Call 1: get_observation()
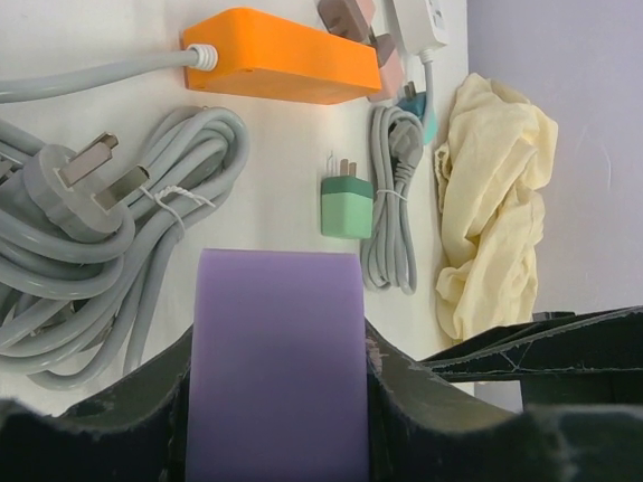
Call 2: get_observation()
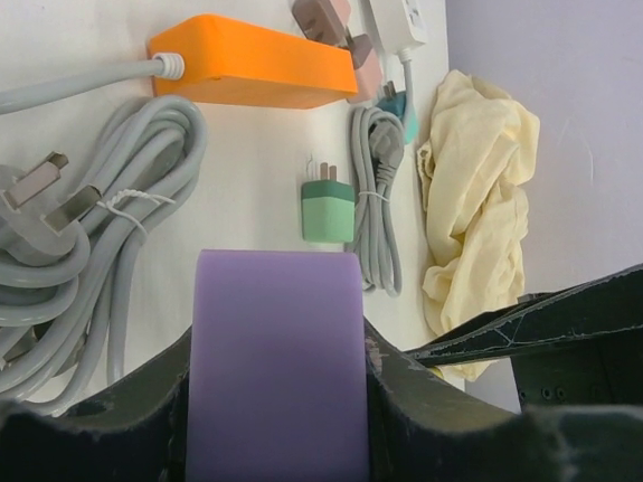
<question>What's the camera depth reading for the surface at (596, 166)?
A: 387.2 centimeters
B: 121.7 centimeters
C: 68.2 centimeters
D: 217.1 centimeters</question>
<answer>C</answer>
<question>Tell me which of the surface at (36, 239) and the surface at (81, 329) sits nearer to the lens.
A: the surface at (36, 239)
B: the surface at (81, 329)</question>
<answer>A</answer>
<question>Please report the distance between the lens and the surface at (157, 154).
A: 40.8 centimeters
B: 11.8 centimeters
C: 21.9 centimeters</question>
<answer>C</answer>
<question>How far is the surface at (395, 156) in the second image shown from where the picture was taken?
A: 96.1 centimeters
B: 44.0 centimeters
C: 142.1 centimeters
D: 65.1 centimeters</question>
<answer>B</answer>
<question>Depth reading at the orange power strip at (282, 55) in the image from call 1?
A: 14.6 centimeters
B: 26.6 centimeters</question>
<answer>B</answer>
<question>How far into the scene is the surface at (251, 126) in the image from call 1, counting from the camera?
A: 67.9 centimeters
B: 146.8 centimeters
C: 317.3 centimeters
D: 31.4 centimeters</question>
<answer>D</answer>
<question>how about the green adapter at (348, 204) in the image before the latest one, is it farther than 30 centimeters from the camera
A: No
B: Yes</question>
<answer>B</answer>
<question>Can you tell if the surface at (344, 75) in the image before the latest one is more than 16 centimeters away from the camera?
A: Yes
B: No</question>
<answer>A</answer>
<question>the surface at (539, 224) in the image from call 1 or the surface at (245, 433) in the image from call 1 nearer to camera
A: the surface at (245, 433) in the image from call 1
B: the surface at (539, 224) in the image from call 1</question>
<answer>A</answer>
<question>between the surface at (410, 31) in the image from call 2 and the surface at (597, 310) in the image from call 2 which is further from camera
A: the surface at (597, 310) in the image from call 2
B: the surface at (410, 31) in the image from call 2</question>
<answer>B</answer>
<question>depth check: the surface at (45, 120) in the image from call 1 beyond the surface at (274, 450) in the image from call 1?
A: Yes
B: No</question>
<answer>A</answer>
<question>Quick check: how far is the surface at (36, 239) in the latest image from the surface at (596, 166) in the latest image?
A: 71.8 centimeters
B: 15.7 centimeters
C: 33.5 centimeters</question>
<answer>A</answer>
